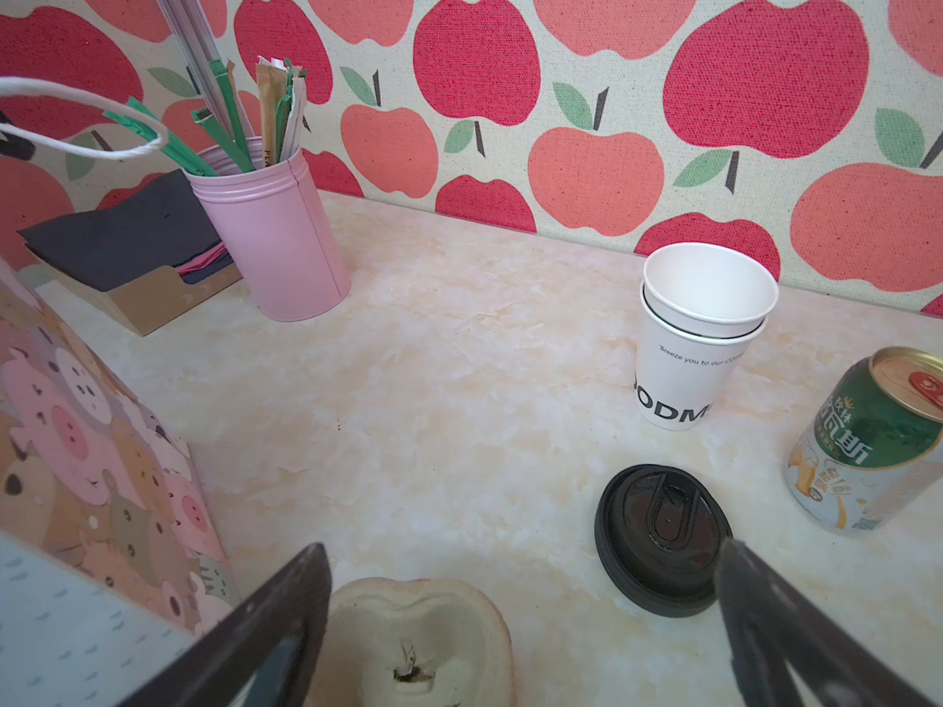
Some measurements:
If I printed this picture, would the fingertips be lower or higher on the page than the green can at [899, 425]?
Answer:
lower
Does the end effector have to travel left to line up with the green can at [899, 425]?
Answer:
nope
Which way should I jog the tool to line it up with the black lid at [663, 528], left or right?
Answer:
right
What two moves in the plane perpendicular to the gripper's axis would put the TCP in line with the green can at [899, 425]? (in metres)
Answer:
right by 0.208m; down by 0.050m
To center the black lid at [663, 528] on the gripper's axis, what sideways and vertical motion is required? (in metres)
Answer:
right by 0.094m; down by 0.133m
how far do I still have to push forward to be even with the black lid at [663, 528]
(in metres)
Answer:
roughly 0.115m
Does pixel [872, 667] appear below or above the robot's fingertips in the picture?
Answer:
below
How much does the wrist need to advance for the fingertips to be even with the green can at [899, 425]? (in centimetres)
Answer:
roughly 10.8cm
